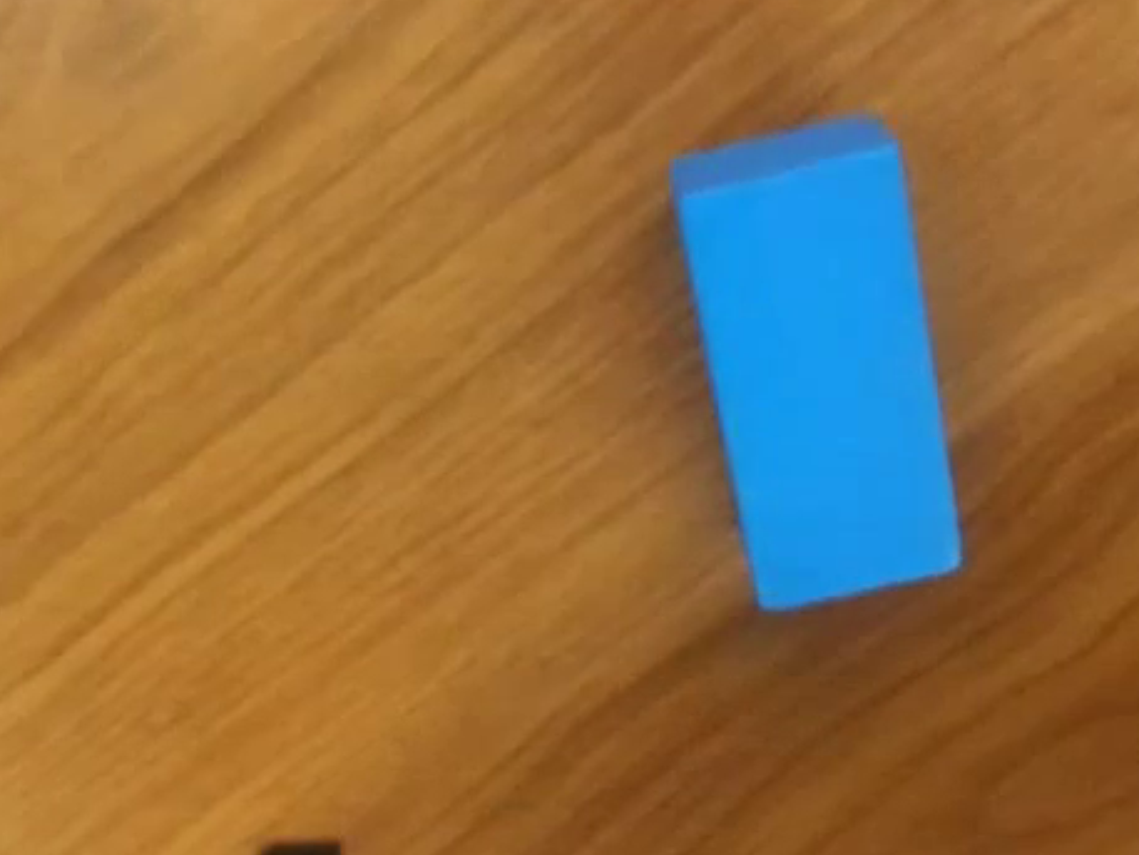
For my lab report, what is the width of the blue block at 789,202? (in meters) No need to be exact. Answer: 0.03
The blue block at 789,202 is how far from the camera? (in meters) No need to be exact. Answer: 0.23
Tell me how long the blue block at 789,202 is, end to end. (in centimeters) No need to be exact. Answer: 6
